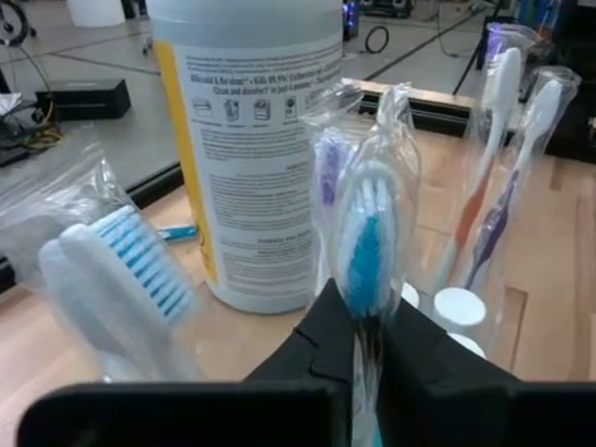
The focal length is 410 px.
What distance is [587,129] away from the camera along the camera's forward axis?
0.47 m

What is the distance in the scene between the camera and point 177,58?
207 mm

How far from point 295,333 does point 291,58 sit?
16.2cm

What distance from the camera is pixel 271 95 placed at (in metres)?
0.21

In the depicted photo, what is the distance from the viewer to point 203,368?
0.861ft

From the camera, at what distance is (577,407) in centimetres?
3.4

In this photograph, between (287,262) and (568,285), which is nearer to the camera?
(287,262)

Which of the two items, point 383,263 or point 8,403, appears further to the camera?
point 8,403

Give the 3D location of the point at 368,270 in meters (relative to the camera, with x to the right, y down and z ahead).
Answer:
(0.015, 0.010, 0.087)

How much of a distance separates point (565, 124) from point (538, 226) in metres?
0.19

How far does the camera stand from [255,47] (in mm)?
194

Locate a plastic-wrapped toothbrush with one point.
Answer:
(364, 217)

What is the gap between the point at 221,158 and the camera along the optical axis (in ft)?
0.75

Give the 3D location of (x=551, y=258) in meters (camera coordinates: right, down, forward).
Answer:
(0.216, 0.030, 0.335)

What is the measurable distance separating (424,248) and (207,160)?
0.21m

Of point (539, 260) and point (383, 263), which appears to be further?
point (539, 260)

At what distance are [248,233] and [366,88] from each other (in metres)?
0.49

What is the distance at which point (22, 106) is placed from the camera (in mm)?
2836
